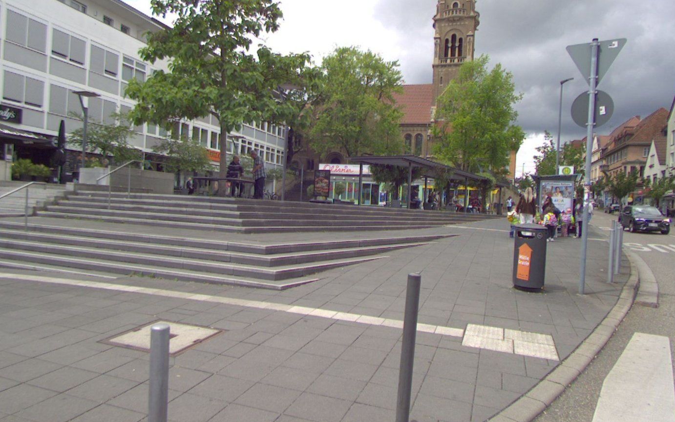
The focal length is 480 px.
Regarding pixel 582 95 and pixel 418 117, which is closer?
pixel 582 95

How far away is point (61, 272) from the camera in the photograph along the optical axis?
808cm

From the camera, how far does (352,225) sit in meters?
14.8

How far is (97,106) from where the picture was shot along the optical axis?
31995 millimetres

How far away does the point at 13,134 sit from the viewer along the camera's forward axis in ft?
72.1

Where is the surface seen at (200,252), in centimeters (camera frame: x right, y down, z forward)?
(-244, 70, 844)

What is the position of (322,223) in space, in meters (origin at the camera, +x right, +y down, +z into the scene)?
(-0.44, 0.36, 13.86)

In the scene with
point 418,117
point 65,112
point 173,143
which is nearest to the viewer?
point 65,112

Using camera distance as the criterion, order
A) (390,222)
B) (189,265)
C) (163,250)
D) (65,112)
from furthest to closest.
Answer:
(65,112)
(390,222)
(163,250)
(189,265)

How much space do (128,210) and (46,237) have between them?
256 cm

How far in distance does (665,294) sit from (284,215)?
8201 millimetres

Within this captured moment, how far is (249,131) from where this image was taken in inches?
2067

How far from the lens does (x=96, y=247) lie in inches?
353

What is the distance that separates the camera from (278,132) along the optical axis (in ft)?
204

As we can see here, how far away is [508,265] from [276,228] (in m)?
5.17

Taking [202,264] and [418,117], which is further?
[418,117]

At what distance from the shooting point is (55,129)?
94.6 feet

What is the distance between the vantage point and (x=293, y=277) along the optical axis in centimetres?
781

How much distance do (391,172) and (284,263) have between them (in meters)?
21.4

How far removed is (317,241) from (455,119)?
159 ft

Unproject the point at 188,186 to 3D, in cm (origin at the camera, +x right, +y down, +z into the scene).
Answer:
(-1095, -175, 3483)

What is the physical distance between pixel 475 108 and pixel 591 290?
5008 cm

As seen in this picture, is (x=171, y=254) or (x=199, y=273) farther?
(x=171, y=254)
